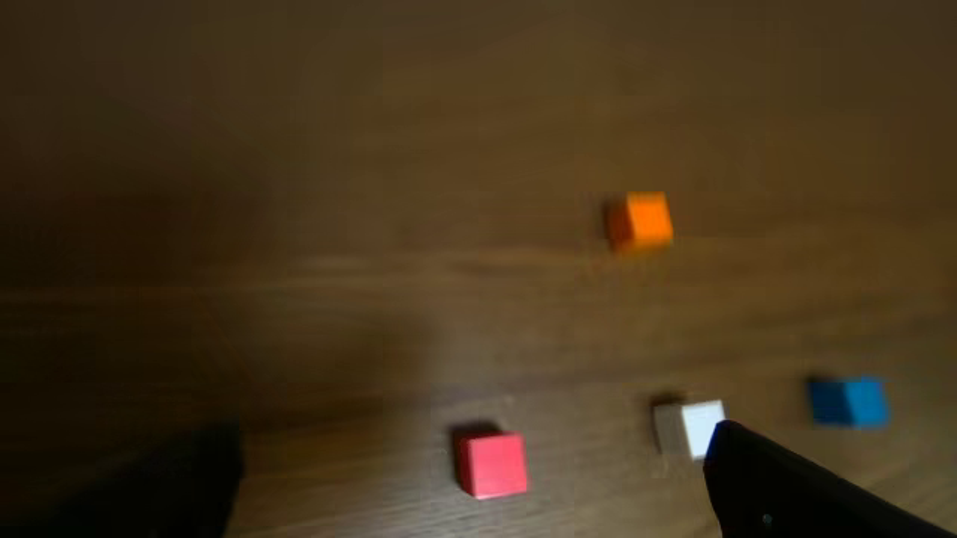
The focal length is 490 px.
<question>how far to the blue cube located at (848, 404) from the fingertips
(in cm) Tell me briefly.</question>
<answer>Roughly 29.9 cm.</answer>
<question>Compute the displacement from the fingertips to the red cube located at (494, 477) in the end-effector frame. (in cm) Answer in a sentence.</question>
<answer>Travel 0.6 cm to the right, 11.8 cm down and 9.3 cm forward.</answer>
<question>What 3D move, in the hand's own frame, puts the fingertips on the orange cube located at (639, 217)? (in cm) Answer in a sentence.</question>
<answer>Go 8.9 cm to the right, 2.7 cm down and 20.9 cm forward.</answer>
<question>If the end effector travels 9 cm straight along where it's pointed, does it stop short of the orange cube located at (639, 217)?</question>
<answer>Yes.</answer>
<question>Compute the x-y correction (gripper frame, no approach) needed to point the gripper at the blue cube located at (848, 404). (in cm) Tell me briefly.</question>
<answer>Shift 21.7 cm to the right and 12.5 cm down.</answer>
